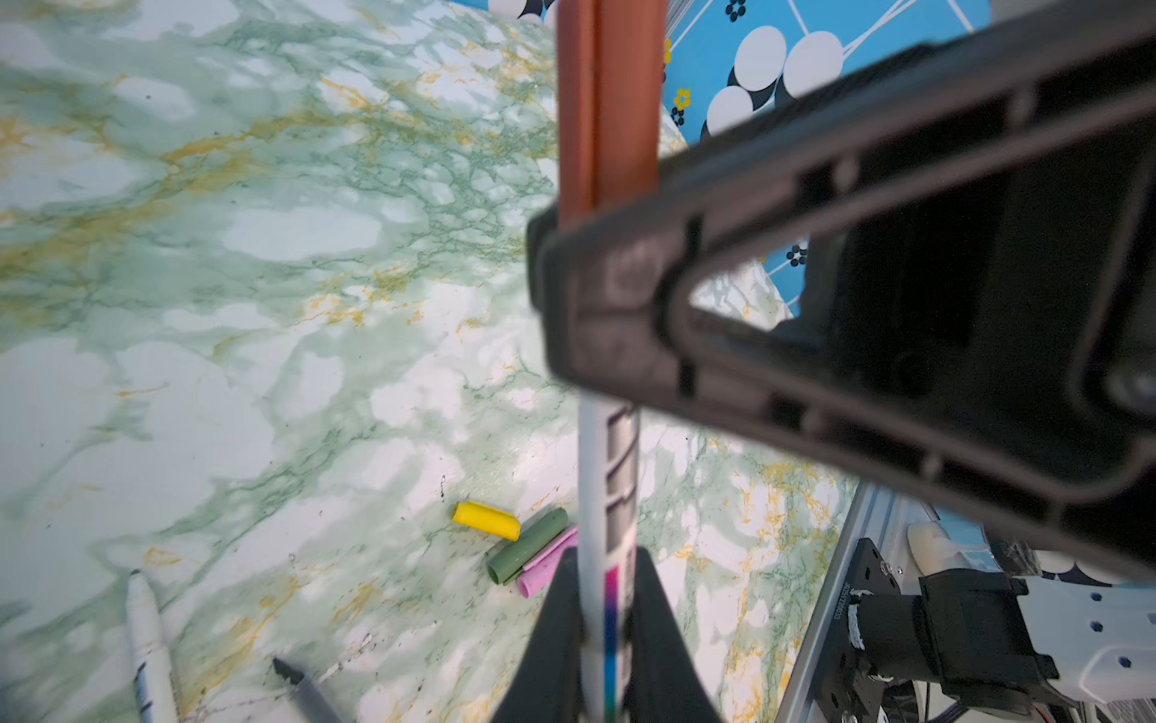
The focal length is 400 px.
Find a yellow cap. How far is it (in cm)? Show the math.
Location: (475, 516)
Edges: (455, 508), (520, 530)
Size in the image = sqrt((520 - 455)^2 + (530 - 508)^2) = 69 px
Physical size: about 4.1 cm
Distance from the camera = focal length * physical size / size in the image = 400 * 4.1 / 69 = 23.8 cm
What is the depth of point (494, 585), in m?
0.240
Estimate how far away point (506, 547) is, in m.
0.248
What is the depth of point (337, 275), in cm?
26.1
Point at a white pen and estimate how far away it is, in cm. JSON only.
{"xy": [146, 641], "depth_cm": 15.8}
